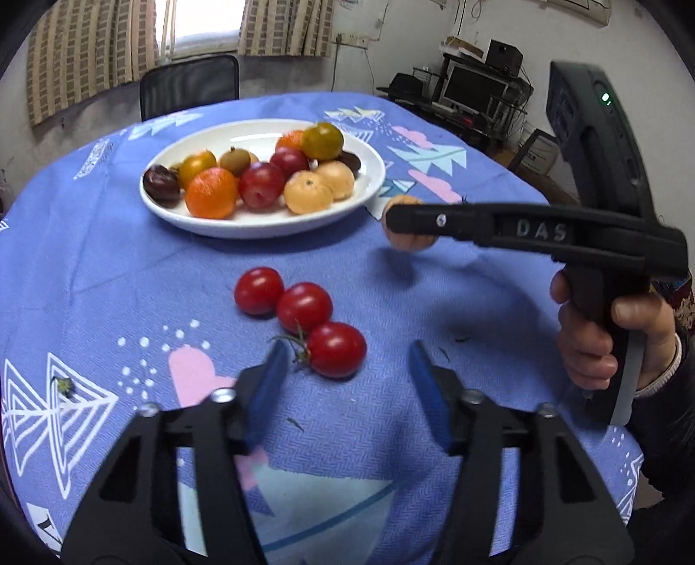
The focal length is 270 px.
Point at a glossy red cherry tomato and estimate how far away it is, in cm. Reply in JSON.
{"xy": [336, 348], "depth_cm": 13.0}
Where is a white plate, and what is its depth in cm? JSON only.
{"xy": [256, 136], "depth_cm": 31.4}
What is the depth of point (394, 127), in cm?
45.6
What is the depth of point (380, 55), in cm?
122.0
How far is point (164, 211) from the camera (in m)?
0.16
